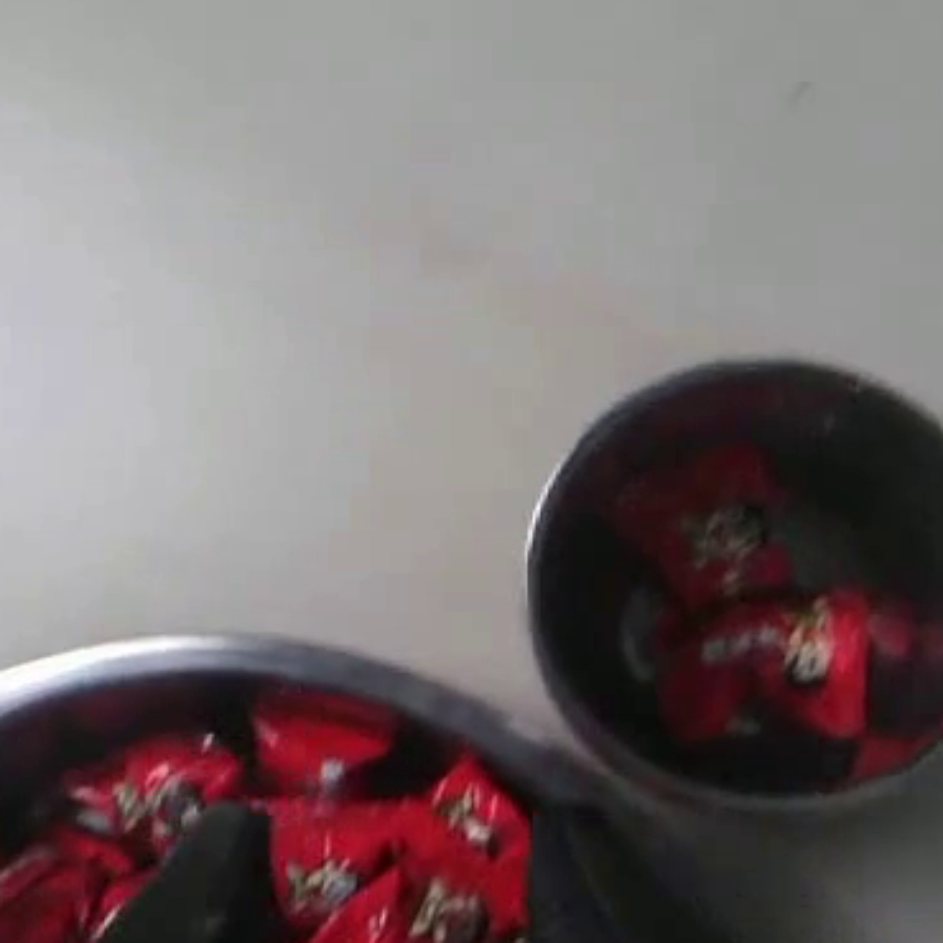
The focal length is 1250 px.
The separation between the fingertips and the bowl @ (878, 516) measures 12 centimetres.
